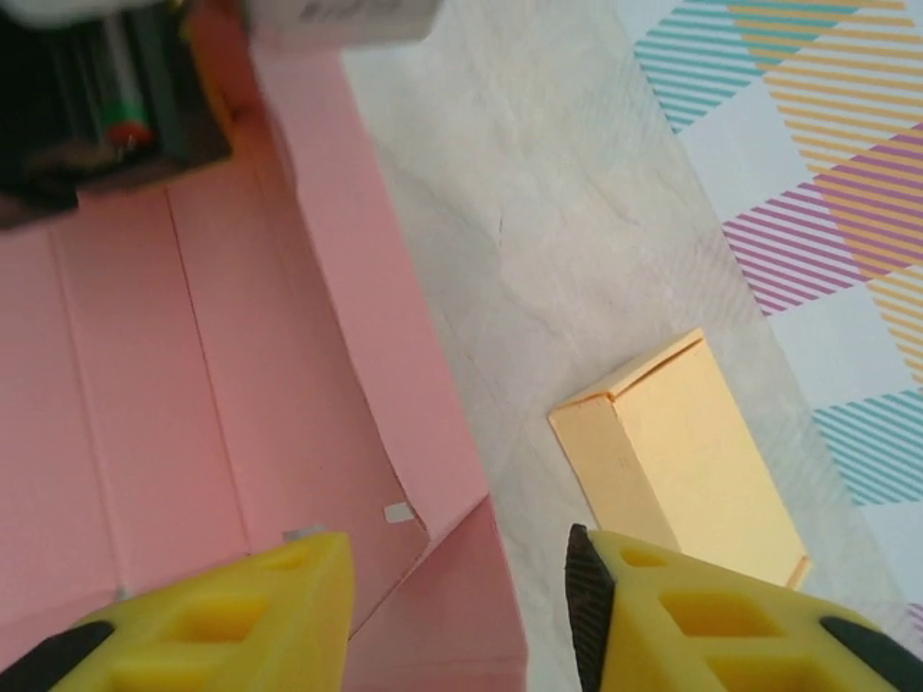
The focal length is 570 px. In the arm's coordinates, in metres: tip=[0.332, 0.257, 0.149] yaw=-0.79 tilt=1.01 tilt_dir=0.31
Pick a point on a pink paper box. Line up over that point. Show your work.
Pink paper box: at (225, 378)
Going straight down, the gripper lands at: (233, 576)
Gap right in the picture: about -0.014 m
Gap up in the picture: about 0.070 m
Picture right, in the arm's axes = (cos(yaw), sin(yaw)) = (cos(-0.79), sin(-0.79)) = (0.704, -0.710)
Picture up, in the arm's axes = (-sin(yaw), cos(yaw)) = (0.710, 0.704)
Move = gap right * picture right + gap up * picture up = -0.014 * (0.704, -0.710) + 0.070 * (0.710, 0.704) = (0.040, 0.059) m
Goal = tip + move = (0.332, 0.257) + (0.040, 0.059) = (0.372, 0.316) m
Length of the move = sqrt(0.040^2 + 0.059^2) = 0.071 m
Lined up before the move (within 0.02 m)? 0.071 >= 0.02, so no
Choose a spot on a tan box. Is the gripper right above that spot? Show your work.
Tan box: at (661, 450)
Going straight down, the gripper lands at: (233, 576)
Gap right in the picture: about 0.187 m
Gap up in the picture: about 0.058 m
Picture right, in the arm's axes = (cos(yaw), sin(yaw)) = (cos(-0.79), sin(-0.79)) = (0.704, -0.710)
Picture up, in the arm's axes = (-sin(yaw), cos(yaw)) = (0.710, 0.704)
Move = gap right * picture right + gap up * picture up = 0.187 * (0.704, -0.710) + 0.058 * (0.710, 0.704) = (0.173, -0.092) m
Goal = tip + move = (0.332, 0.257) + (0.173, -0.092) = (0.505, 0.165) m
Length of the move = sqrt(0.173^2 + (-0.092)^2) = 0.196 m
Lined up (within 0.02 m)? 0.196 >= 0.02, so no
